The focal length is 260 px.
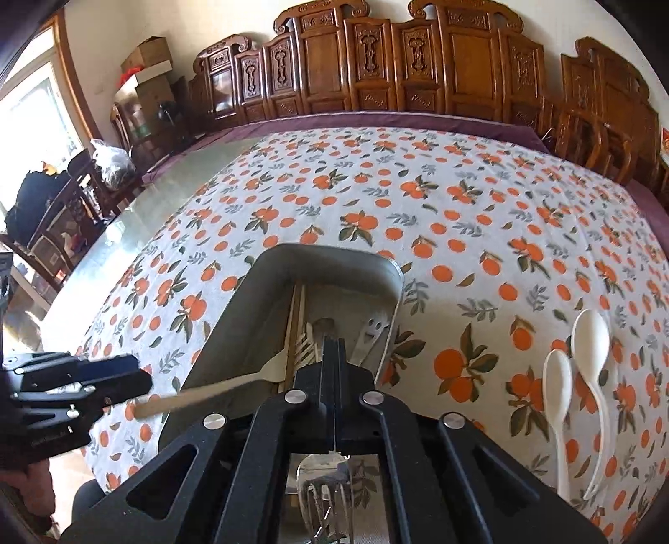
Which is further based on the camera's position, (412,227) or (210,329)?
(412,227)

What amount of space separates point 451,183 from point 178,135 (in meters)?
1.773

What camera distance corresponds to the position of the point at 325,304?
0.773 feet

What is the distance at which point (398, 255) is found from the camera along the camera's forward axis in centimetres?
26.2

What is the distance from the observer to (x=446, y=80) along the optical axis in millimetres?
777

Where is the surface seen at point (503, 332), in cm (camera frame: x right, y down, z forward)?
(14.8, 4.3, 18.6)

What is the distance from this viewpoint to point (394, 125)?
821 mm

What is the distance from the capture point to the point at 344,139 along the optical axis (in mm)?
495

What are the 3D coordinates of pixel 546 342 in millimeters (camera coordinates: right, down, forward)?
(191, 54, 168)

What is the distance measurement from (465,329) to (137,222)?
672 mm

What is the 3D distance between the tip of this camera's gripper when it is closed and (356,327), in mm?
88

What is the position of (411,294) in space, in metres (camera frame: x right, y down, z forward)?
(0.071, 0.011, 0.229)

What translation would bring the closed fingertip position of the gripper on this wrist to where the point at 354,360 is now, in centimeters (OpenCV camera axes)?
(1.6, 2.6, 6.9)

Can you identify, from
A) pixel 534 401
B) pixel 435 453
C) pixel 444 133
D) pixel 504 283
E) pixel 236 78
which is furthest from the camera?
pixel 236 78

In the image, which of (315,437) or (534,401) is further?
(534,401)

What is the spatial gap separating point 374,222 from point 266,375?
0.209 meters

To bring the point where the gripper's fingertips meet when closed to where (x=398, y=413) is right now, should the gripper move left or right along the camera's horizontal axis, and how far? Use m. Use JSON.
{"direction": "right", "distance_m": 0.019}

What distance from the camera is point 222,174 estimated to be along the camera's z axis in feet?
1.652

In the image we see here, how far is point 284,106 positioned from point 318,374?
4.835 ft

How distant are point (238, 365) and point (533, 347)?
257 mm

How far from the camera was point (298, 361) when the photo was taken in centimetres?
20.3

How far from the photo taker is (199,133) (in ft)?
4.747

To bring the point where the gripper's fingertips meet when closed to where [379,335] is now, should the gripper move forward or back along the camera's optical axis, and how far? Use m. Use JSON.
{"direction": "forward", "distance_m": 0.078}

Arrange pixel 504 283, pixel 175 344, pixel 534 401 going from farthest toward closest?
pixel 175 344
pixel 504 283
pixel 534 401

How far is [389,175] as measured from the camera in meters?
0.367

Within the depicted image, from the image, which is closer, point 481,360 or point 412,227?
point 481,360

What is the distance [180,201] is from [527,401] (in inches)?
25.26
